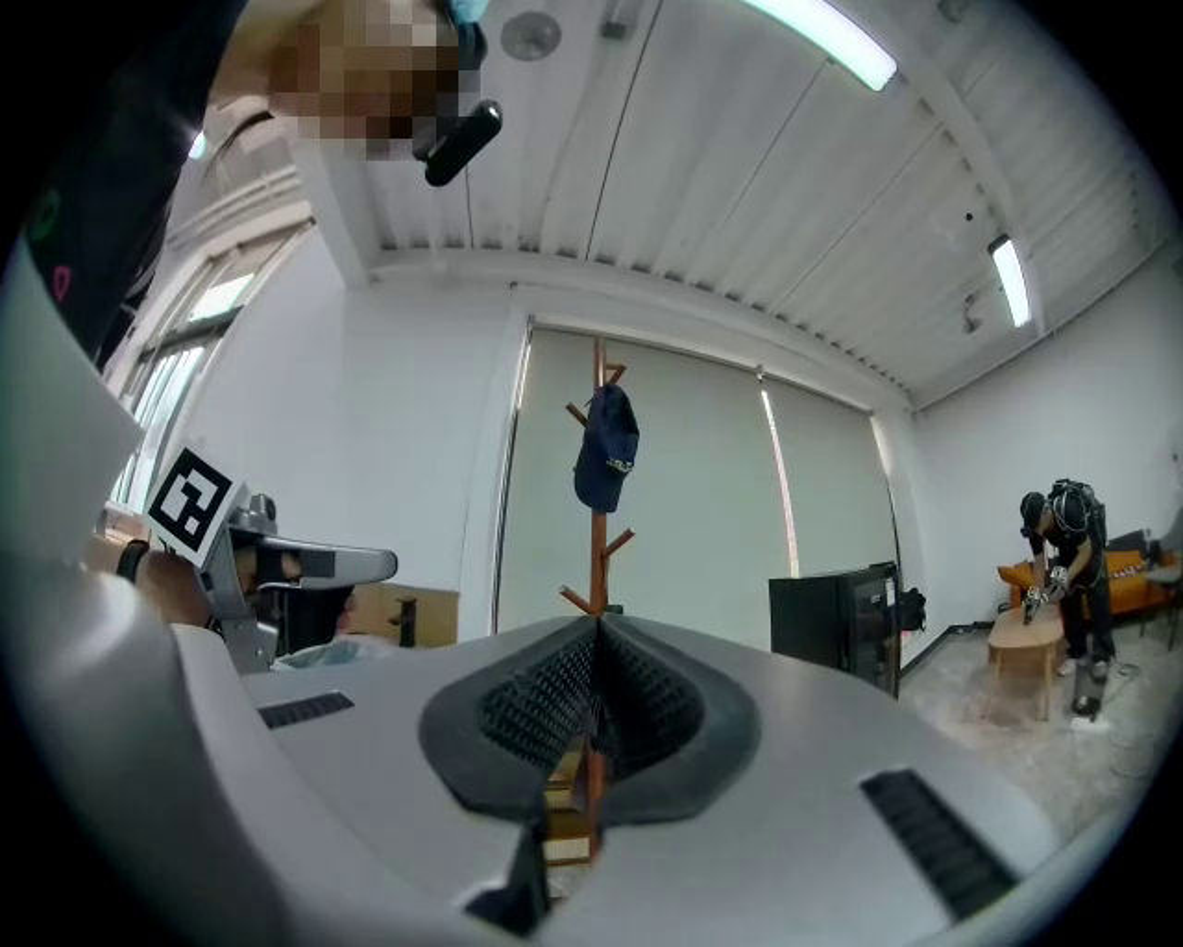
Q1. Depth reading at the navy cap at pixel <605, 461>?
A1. 57.0cm.

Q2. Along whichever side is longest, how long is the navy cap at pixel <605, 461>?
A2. 28.3cm.

